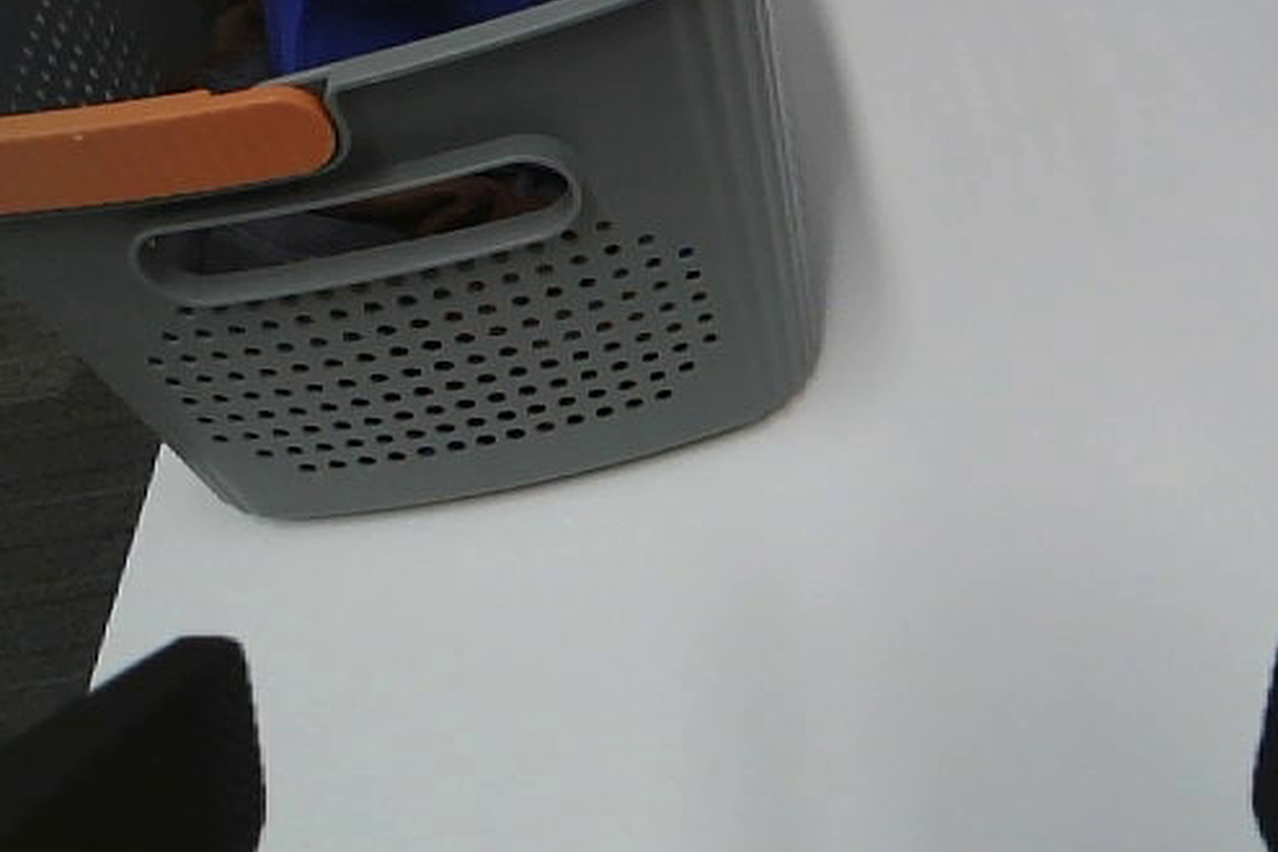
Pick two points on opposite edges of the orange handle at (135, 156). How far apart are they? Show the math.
Physical size ≈ 2.5 cm
Edges: (129, 101), (141, 201)
Size in the image = √((141 - 129)² + (201 - 101)²) = 101 px
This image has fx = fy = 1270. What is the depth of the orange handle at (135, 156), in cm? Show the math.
Distance from the camera = focal length · physical size / size in the image = 1270 · 2.5 / 101 = 31.4 cm
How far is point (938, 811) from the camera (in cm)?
36.6
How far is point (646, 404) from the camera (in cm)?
43.2
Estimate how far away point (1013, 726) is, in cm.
37.8
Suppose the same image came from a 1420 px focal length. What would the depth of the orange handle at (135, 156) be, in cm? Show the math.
Distance from the camera = focal length · physical size / size in the image = 1420 · 2.5 / 101 = 35.1 cm
